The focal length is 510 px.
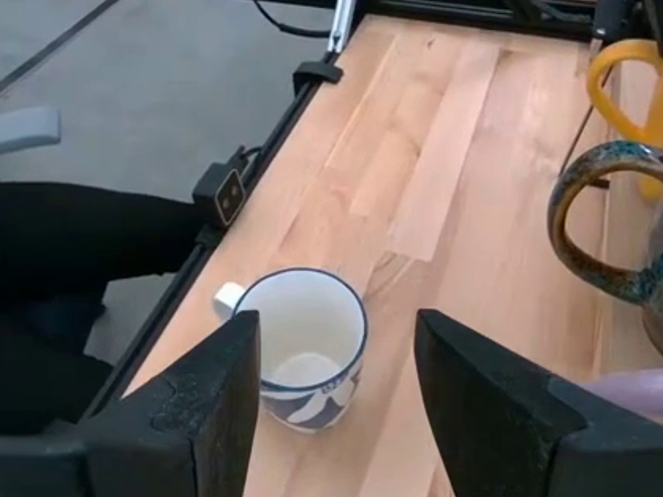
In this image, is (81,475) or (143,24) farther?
(143,24)

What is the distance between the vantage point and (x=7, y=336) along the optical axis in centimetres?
62.2

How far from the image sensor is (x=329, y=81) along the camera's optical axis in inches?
25.58

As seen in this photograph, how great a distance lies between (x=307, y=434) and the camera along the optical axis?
381mm

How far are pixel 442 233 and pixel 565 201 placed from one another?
27.7 centimetres

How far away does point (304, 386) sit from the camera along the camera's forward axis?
29.4cm

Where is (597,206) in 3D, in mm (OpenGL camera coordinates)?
(256, 41, -512)

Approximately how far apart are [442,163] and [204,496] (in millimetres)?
521

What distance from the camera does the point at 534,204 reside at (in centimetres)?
51.4

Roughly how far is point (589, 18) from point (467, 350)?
0.75 meters

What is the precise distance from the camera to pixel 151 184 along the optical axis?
5.718 ft

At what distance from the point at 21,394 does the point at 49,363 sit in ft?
0.16

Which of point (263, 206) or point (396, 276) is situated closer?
point (396, 276)

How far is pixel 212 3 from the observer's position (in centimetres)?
251.7

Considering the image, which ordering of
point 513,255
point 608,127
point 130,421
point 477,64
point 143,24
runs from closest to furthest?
point 130,421 < point 513,255 < point 608,127 < point 477,64 < point 143,24

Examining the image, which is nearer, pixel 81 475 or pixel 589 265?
pixel 81 475

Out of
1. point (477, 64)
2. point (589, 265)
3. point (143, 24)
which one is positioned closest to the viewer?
point (589, 265)

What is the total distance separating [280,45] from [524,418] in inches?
93.69

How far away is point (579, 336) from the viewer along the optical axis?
42.6cm

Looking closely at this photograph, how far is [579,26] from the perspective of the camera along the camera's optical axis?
0.67 meters

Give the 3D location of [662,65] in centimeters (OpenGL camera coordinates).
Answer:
(16.3, 9.1, -26.3)

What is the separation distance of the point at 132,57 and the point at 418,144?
209.9cm

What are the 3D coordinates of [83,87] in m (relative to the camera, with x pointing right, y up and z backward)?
(-1.073, 0.693, -2.123)
